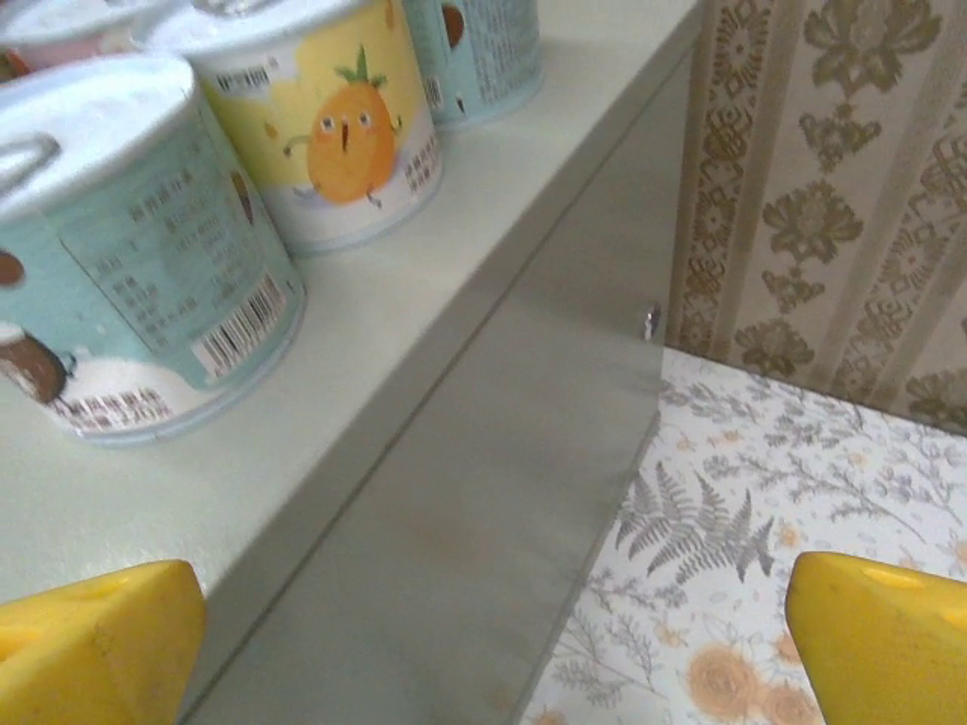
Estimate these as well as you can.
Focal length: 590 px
Input: To shift a digital zoom from framing the yellow can located at (x=325, y=121) to framing the pale blue can located at (x=121, y=257), which horizontal direction must the view pan in the image, right or left?
Output: Left.
Input: Which way, left or right, would I slide the gripper in a photo edit to move it away from the pale blue can located at (x=121, y=257)?
Output: Right.
Input: Suppose someone pokes the yellow can located at (x=325, y=121) so it slides left in the picture; does it go away from the centre or toward the centre of the frame?
Output: Away from the centre.
